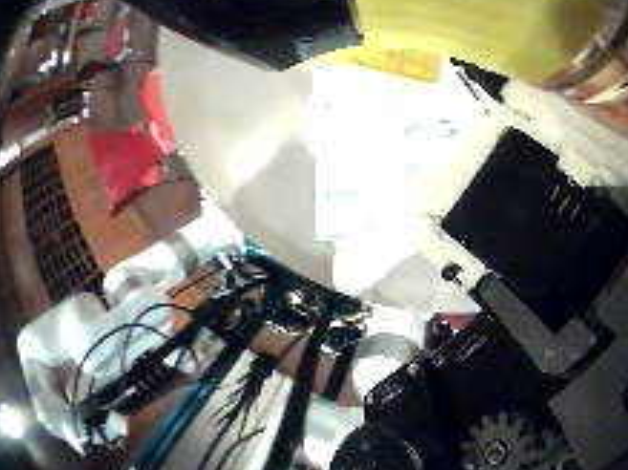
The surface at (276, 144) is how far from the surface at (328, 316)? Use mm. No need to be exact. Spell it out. Three hundred sixteen millimetres.
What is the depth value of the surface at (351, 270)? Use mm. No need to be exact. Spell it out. Two hundred forty-four millimetres.
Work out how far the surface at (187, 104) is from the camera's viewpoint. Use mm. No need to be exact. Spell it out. Three hundred forty-two millimetres.
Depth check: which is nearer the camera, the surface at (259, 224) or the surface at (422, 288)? The surface at (422, 288).
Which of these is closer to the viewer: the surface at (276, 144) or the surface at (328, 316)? The surface at (276, 144).
